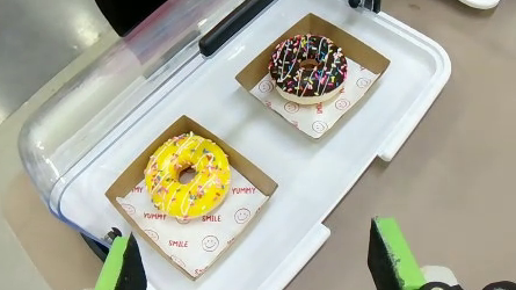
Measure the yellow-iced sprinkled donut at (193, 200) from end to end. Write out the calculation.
Physical span ≈ 8.9 cm
Endpoints: (169, 213), (206, 140)
Span in pixels = √((206 − 169)² + (213 − 140)²) = 82 px
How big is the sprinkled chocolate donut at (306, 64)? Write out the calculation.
Physical span ≈ 9.0 cm
Endpoints: (269, 69), (346, 69)
Span in pixels = 346 − 269 = 77 px
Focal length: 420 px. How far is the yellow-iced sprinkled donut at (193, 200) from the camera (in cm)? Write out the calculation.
Depth = focal length × physical span ÷ span in pixels = 420 × 8.9 ÷ 82 = 45.6 cm
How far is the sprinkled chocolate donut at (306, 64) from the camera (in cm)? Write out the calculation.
Depth = focal length × physical span ÷ span in pixels = 420 × 9.0 ÷ 77 = 49.1 cm
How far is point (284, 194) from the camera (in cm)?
44.4
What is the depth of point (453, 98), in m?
0.485
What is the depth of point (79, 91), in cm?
33.8
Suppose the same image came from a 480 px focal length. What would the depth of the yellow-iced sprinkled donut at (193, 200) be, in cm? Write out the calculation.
Depth = focal length × physical span ÷ span in pixels = 480 × 8.9 ÷ 82 = 52.1 cm
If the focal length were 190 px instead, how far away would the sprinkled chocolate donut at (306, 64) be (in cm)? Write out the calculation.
Depth = focal length × physical span ÷ span in pixels = 190 × 9.0 ÷ 77 = 22.2 cm
